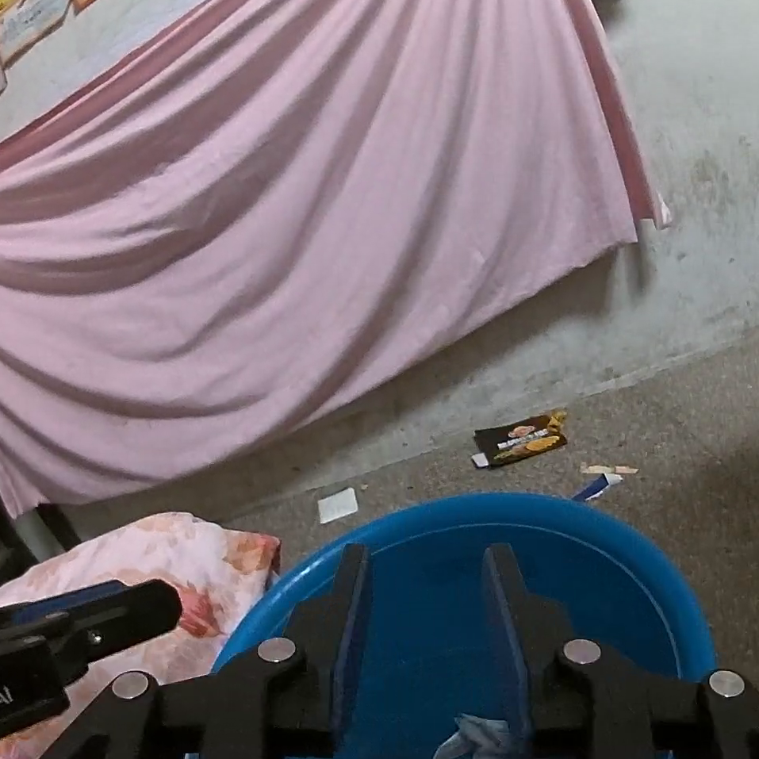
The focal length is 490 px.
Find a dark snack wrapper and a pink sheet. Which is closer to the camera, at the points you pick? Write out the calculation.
Dark snack wrapper: pixel (522, 439), depth ≈ 113.2 cm
Pink sheet: pixel (264, 221), depth ≈ 87.8 cm
Comparison: 87.8 < 113.2
Closer: pink sheet
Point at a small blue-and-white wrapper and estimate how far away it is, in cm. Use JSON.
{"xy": [605, 479], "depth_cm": 93.3}
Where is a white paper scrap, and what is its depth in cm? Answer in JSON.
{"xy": [337, 504], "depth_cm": 115.4}
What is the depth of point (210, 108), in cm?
75.2
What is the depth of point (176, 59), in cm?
68.1
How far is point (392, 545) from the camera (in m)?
0.308
